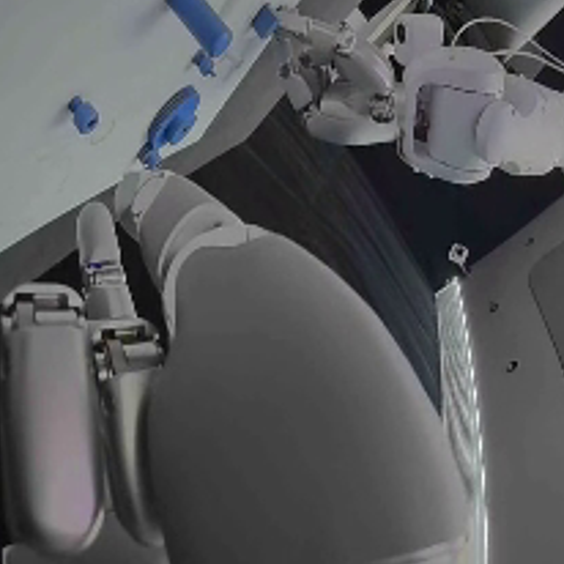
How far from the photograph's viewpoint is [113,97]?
0.20m

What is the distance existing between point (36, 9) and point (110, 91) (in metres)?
0.09

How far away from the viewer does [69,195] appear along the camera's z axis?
0.881 ft

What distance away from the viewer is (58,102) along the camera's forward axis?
0.493 feet

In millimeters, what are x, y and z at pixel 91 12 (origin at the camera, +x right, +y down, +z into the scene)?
(-76, -94, 126)

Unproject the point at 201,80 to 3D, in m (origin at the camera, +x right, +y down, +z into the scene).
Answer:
(-0.073, -0.159, 0.334)

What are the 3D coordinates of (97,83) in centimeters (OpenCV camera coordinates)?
(-9.5, -8.8, 17.0)

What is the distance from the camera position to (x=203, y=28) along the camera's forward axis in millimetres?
167

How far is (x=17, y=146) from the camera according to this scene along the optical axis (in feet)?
0.47

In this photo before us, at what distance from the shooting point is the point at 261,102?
0.69m

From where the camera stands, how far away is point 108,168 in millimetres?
299

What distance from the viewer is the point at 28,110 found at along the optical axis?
13.4cm

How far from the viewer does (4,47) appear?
0.315 feet
